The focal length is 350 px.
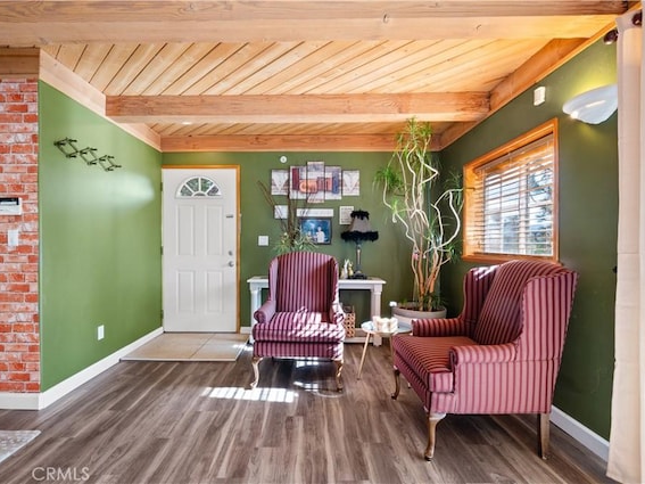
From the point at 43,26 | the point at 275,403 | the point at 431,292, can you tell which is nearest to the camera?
the point at 43,26

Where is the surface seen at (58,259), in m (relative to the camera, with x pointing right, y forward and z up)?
(-2.00, 2.55, -0.13)

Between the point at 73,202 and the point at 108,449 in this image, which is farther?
the point at 73,202

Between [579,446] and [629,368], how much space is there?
0.71 m

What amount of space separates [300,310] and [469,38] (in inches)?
96.5

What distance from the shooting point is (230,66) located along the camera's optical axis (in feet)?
8.71

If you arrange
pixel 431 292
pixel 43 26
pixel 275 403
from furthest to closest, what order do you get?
1. pixel 431 292
2. pixel 275 403
3. pixel 43 26

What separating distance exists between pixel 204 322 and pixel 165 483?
280 cm

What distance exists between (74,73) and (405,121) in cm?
300

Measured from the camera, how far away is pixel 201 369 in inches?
124

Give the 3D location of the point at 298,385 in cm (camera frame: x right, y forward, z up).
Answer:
(-20, 285, -118)

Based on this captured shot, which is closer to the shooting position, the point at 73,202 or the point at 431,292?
the point at 73,202

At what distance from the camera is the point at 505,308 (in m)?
2.21

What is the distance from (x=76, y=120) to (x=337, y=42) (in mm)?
2188

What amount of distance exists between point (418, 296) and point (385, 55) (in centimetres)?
263

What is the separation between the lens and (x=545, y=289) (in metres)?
1.92

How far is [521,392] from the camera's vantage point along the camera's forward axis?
194 cm

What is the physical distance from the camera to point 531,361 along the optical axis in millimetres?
1929

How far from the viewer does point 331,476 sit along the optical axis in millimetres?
1744

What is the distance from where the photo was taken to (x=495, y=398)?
1.93 metres

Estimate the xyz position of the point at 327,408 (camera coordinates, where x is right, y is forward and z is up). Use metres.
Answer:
(0.03, 2.47, -1.18)

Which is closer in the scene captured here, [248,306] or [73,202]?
[73,202]

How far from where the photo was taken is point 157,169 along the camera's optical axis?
168 inches
